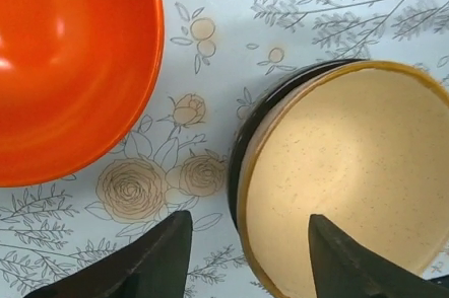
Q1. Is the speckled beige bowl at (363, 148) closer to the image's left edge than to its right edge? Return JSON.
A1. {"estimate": "no"}

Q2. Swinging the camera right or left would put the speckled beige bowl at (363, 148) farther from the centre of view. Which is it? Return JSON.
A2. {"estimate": "left"}

